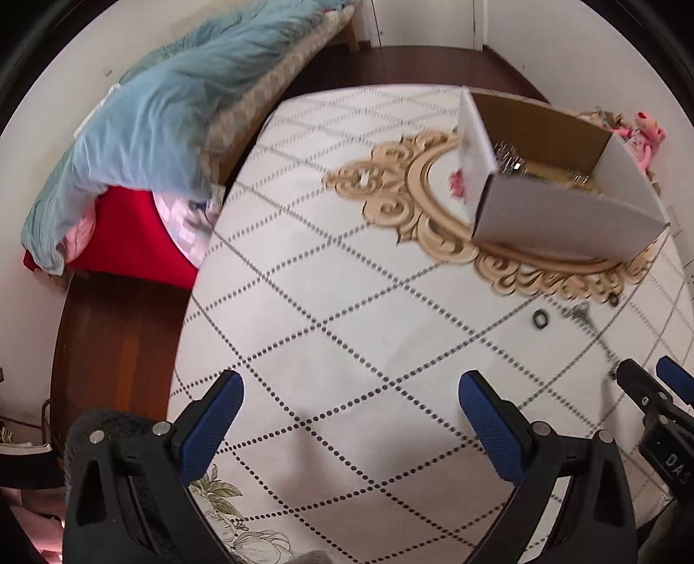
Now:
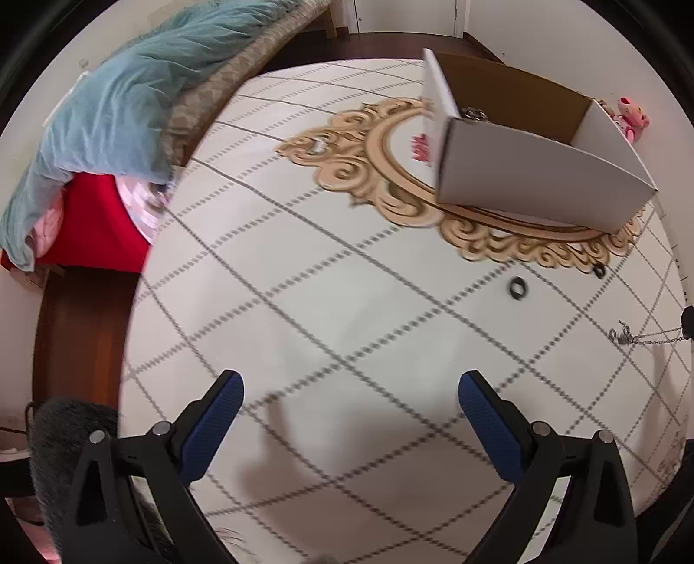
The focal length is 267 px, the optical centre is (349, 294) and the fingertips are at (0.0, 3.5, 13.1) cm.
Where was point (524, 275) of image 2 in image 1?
[547, 306]
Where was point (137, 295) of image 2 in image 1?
[188, 314]
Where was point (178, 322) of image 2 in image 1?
[232, 343]
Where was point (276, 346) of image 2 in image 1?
[331, 368]
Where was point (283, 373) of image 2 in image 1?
[336, 392]
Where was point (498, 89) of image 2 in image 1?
[527, 126]
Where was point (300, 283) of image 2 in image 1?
[353, 312]
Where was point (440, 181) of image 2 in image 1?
[477, 222]
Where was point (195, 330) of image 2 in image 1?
[251, 351]
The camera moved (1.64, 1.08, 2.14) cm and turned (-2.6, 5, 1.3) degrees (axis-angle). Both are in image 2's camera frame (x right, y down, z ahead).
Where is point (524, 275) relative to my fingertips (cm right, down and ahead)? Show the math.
Same point in image 1: (547, 306)
Lens distortion: too large to triangulate
Depth by eye ~ 14.4 cm
Right of the camera ~ 11.2 cm
Down from the camera ~ -1.3 cm
Offset = (right, down, depth) - fingertips = (11.2, -1.3, 14.4) - (0.0, 3.5, 13.1) = (11.2, -4.8, 1.3) cm
Between the fingers? no
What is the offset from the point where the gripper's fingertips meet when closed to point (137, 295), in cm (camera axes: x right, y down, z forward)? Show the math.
Same point in image 1: (188, 314)
Lens distortion: too large to triangulate
Depth by eye ~ 17.2 cm
Right of the camera ~ -17.9 cm
Down from the camera ~ 0.1 cm
Offset = (right, down, depth) - fingertips = (-17.9, 0.1, 17.2) - (0.0, 3.5, 13.1) = (-17.9, -3.4, 4.1) cm
Between the fingers? no
